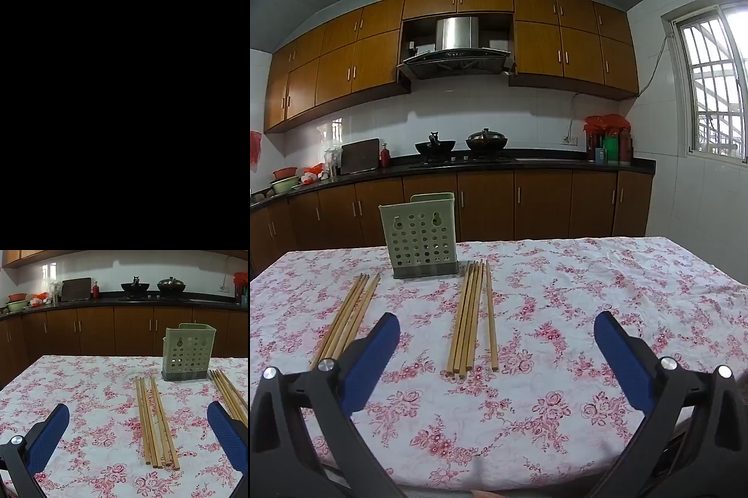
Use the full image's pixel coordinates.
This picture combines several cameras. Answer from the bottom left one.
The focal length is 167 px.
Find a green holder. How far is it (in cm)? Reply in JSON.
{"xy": [188, 352], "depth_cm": 41.4}
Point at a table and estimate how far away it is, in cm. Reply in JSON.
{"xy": [85, 375], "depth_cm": 46.4}
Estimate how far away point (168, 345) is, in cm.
40.2
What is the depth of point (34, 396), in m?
0.349
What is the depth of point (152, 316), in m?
1.552
